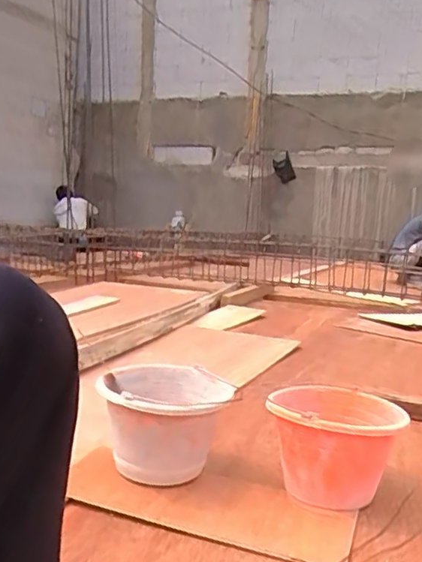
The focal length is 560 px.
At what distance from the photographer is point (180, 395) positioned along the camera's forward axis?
114.6cm

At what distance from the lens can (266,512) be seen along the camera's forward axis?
96.7 centimetres

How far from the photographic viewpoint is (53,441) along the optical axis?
45.4cm

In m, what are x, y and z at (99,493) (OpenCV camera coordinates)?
(-0.195, 0.372, 0.979)

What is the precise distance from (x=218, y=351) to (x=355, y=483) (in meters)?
1.190

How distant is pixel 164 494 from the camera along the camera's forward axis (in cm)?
100.3

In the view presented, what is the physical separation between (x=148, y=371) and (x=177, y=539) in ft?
1.280

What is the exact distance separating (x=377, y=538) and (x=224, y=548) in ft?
0.823

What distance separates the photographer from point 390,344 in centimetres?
244.9

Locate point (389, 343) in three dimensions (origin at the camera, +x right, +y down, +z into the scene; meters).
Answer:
(0.797, 0.281, 2.459)

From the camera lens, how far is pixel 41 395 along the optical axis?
1.430 feet

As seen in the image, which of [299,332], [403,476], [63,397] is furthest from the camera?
[299,332]

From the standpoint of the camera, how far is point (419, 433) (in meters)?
1.347

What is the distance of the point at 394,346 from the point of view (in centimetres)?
240.1

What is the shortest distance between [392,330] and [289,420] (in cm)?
183.6

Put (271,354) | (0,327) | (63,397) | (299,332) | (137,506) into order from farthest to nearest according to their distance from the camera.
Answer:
(299,332), (271,354), (137,506), (63,397), (0,327)

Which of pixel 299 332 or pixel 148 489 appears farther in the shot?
pixel 299 332

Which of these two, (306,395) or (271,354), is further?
(271,354)

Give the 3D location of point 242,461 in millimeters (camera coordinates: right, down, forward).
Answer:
(64, 374, 1143)

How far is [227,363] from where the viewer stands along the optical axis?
2.024 m

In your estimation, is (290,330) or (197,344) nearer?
(197,344)

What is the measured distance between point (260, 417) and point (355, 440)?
0.513m

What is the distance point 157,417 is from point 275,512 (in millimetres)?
265
